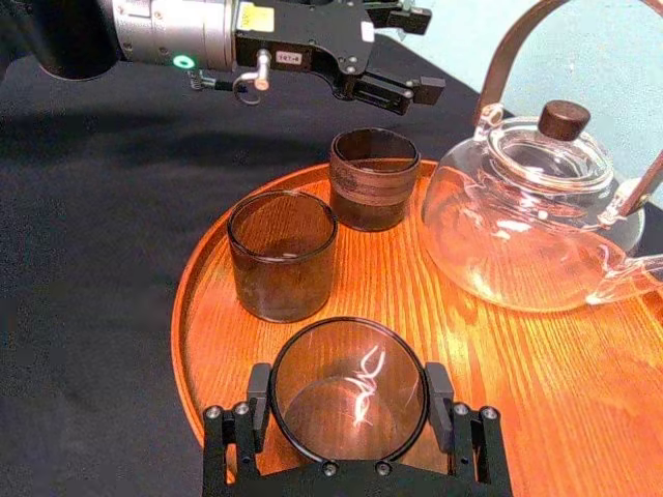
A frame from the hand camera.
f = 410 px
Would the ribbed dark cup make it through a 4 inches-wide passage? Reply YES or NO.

YES.

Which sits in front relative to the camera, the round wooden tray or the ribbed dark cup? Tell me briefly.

Looks like the round wooden tray.

